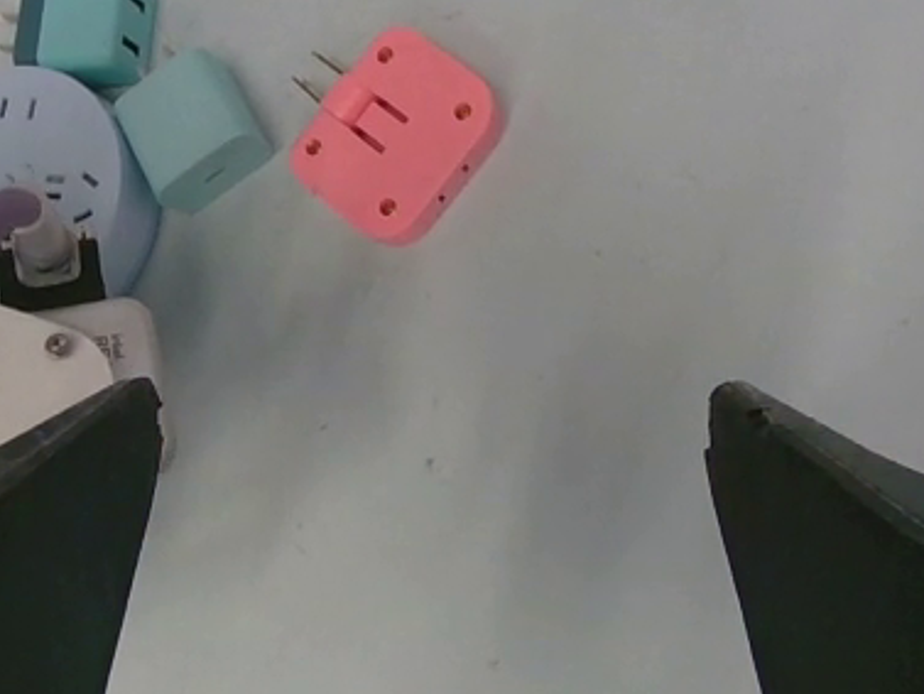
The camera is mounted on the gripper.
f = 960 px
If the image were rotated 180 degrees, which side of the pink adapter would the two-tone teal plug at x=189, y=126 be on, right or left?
right

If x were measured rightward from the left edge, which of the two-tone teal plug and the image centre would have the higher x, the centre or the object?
the centre

